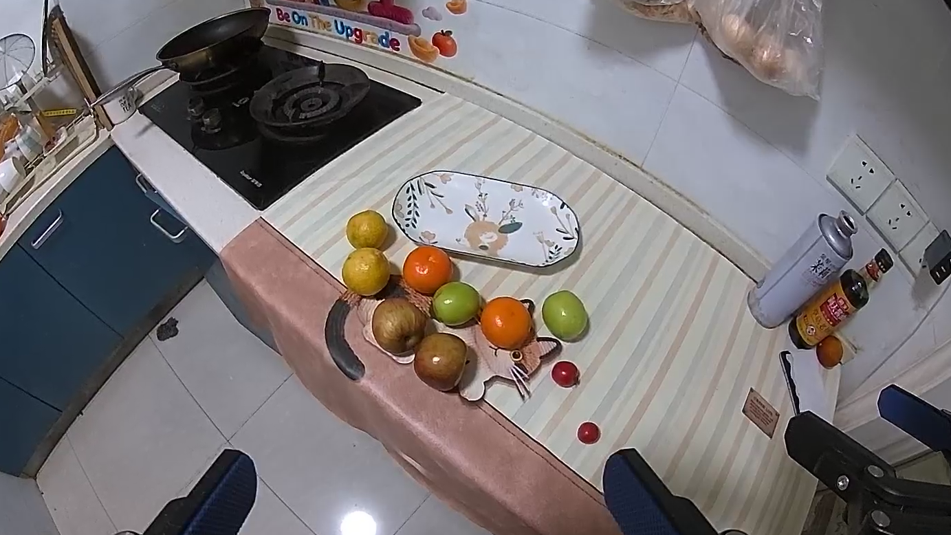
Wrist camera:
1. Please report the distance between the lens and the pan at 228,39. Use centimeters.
72
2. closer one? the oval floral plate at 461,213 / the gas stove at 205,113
oval floral plate
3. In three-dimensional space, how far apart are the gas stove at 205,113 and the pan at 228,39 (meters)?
0.20
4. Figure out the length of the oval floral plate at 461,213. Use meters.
0.28
